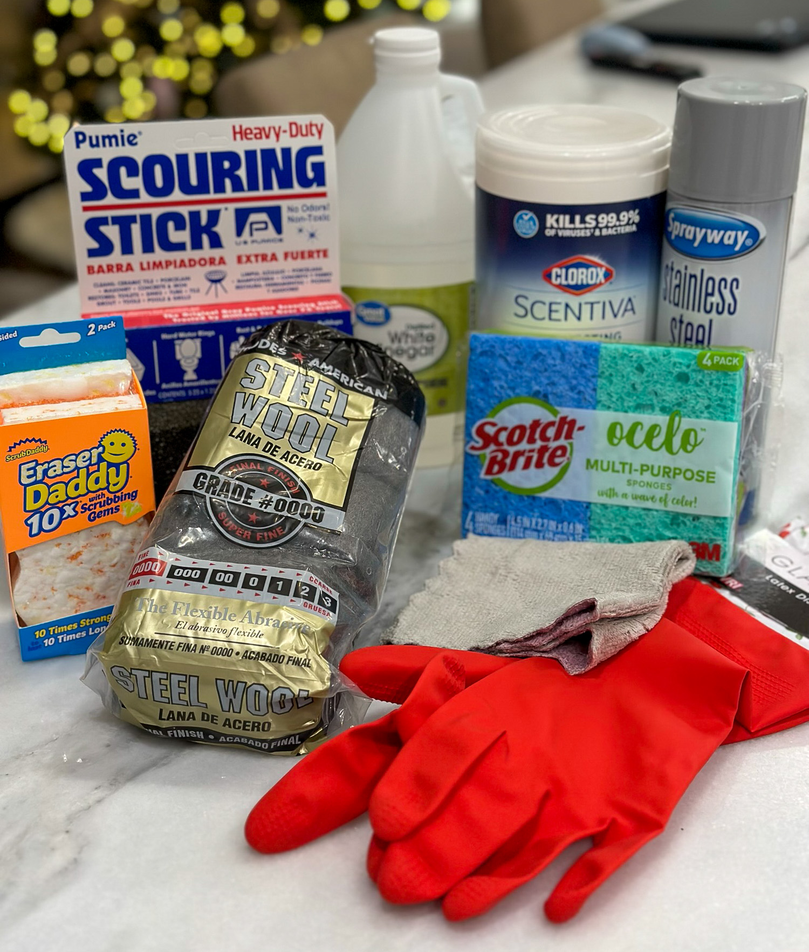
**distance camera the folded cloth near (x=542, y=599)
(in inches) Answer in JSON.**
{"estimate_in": 31.4}

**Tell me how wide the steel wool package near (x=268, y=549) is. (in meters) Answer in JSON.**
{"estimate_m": 0.109}

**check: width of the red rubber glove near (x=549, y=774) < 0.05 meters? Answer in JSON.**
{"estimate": false}

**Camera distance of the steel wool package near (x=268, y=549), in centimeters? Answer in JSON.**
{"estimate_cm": 76.3}

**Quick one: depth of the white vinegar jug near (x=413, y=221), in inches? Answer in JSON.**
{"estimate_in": 35.1}

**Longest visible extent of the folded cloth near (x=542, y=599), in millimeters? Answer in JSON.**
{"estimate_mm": 152}

